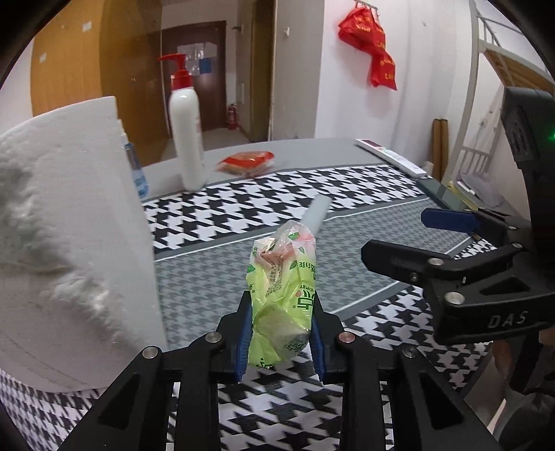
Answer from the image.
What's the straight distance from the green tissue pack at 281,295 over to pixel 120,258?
Roughly 9.4cm
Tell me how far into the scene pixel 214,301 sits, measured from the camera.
Roughly 16.3cm
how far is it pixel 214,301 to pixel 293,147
Roughly 36.4cm
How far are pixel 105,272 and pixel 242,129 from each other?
Roughly 341.3cm
